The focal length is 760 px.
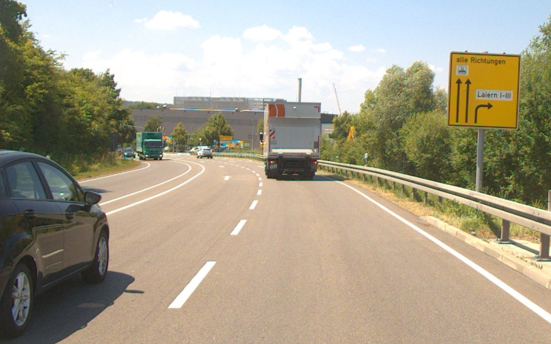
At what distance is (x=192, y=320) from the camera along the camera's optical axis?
7.00m

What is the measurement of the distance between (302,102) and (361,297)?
2835 cm

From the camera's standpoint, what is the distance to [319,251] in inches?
451

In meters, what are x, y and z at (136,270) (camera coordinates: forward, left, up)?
(9.68, 1.73, -1.16)

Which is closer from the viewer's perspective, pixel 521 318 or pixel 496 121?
pixel 521 318

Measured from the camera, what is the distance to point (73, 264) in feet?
25.4

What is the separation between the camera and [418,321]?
6806mm

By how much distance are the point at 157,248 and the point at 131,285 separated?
119 inches

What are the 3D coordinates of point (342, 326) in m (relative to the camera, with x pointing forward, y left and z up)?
(6.68, -0.58, -1.29)

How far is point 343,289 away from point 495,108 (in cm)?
1381

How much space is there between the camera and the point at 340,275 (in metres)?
9.21

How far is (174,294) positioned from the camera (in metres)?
8.16

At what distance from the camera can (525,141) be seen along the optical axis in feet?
111

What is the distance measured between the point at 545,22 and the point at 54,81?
30418mm

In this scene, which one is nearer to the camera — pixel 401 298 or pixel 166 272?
pixel 401 298

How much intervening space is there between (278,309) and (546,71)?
2935cm

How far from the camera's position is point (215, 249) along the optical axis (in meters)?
11.6

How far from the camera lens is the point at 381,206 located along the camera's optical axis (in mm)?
20566

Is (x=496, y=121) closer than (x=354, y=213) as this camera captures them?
No

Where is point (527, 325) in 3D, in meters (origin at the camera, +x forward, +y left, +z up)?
(6.56, -2.21, -1.30)

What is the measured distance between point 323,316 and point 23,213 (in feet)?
9.06

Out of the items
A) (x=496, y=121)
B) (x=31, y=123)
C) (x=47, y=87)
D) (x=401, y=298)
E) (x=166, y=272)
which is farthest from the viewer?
(x=47, y=87)

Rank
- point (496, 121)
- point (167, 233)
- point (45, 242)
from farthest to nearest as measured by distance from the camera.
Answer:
point (496, 121) → point (167, 233) → point (45, 242)
